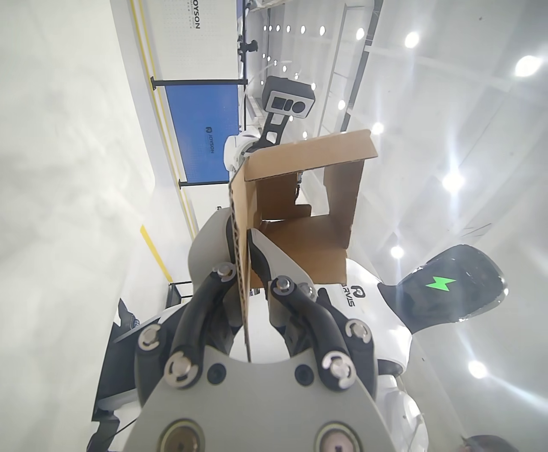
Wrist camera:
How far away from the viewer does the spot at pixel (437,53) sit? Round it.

That's 297 cm.

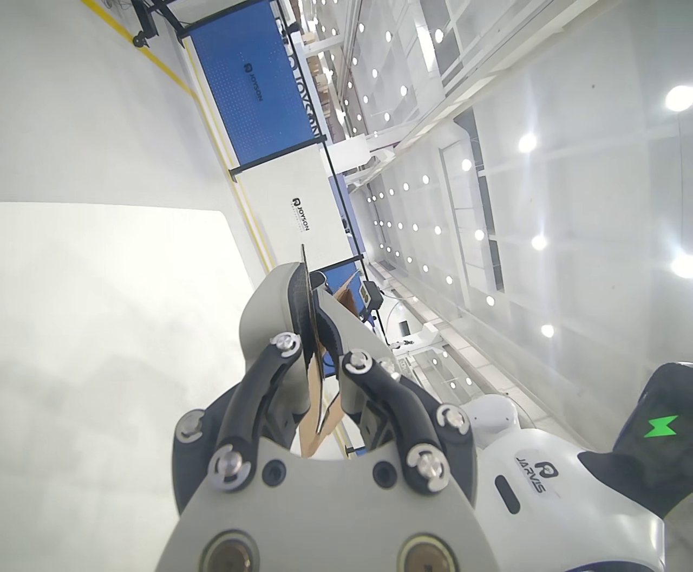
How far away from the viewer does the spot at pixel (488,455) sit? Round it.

That's 51 cm.

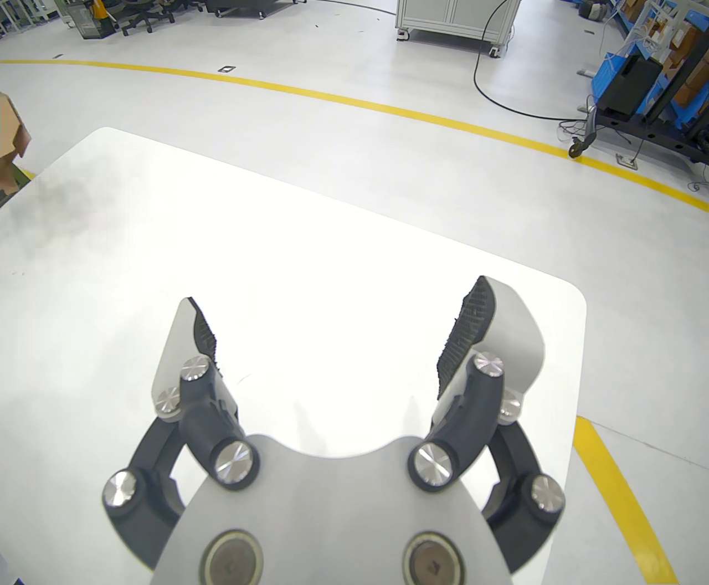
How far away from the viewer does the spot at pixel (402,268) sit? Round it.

That's 36 cm.

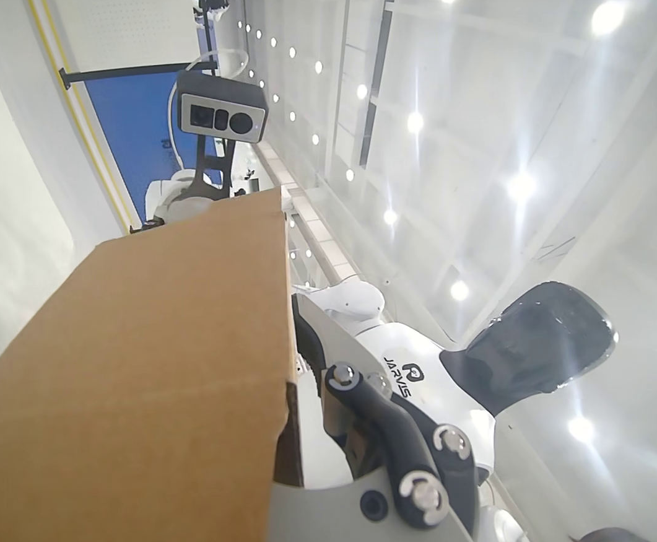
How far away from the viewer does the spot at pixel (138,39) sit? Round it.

That's 213 cm.

